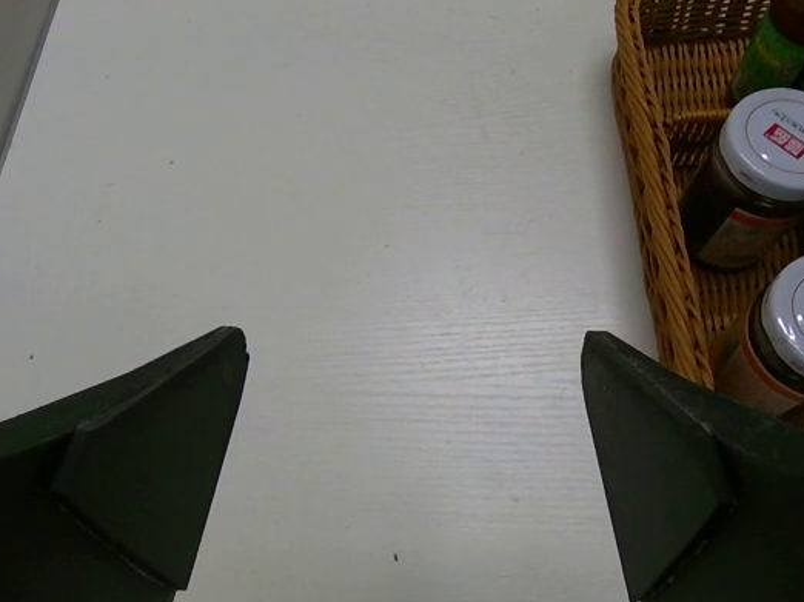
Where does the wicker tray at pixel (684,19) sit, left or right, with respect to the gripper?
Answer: Confirmed: right.
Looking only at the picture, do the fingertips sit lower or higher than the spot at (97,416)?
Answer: In the picture, the fingertips appear higher than the spot at (97,416).
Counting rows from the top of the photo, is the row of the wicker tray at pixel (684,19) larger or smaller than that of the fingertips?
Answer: The row number is smaller for the wicker tray at pixel (684,19).
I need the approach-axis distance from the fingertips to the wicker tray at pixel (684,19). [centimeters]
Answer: About 33.2 cm, forward only.
